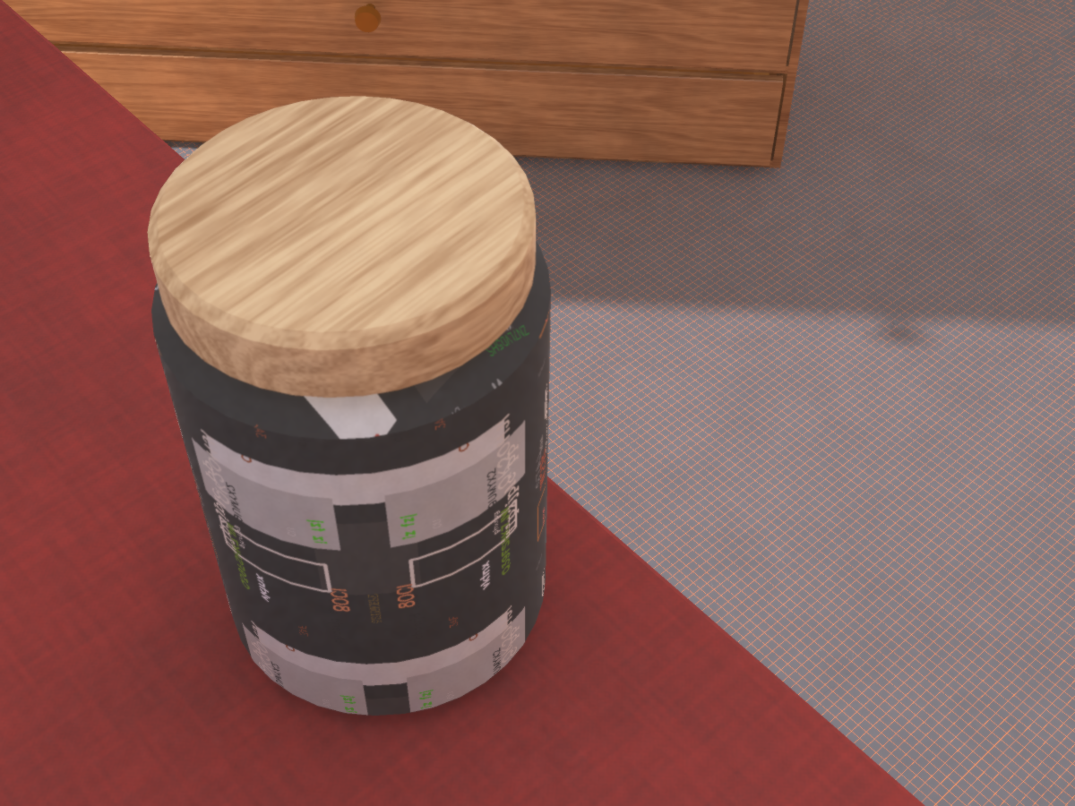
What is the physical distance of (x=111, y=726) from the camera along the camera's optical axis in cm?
29.9

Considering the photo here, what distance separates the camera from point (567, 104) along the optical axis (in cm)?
152.5

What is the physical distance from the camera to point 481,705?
30.4 cm

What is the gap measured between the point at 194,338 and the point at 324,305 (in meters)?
0.024

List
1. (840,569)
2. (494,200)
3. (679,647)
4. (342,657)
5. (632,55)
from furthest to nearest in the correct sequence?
(632,55), (840,569), (679,647), (342,657), (494,200)

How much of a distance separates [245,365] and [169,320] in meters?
0.021

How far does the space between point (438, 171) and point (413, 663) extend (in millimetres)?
101

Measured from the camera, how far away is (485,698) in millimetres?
305

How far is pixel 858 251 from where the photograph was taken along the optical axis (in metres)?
1.491

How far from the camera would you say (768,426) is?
1.321m

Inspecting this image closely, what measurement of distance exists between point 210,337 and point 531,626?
0.116 m

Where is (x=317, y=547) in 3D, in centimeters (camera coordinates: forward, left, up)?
(25.1, 4.0, -2.6)

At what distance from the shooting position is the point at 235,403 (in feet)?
0.758

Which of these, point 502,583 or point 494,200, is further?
point 502,583

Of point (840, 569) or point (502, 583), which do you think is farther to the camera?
point (840, 569)

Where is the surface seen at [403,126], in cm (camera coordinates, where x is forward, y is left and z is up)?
(25.2, 2.4, 5.0)

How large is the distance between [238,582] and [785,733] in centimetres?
12.1

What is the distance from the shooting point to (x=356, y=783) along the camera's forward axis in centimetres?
29.1

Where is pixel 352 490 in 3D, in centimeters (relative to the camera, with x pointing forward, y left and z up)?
(23.8, 3.2, -1.5)

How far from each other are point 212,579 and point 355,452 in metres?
0.110

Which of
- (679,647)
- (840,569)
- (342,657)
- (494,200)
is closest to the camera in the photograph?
(494,200)

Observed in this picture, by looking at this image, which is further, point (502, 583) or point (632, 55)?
point (632, 55)

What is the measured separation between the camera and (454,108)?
153.8cm
